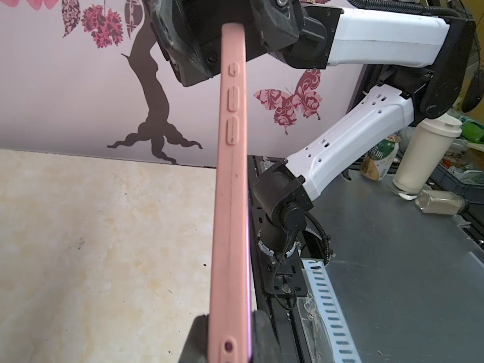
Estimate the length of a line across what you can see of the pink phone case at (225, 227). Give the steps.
Actual span ≈ 1.0 cm
Opposite edges: (213, 227), (248, 228)
Span in the image = sqrt((248 - 213)^2 + (228 - 227)^2) = 35 px
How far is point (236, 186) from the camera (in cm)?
8.7
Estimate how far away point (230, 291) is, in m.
0.074
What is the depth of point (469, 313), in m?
0.447
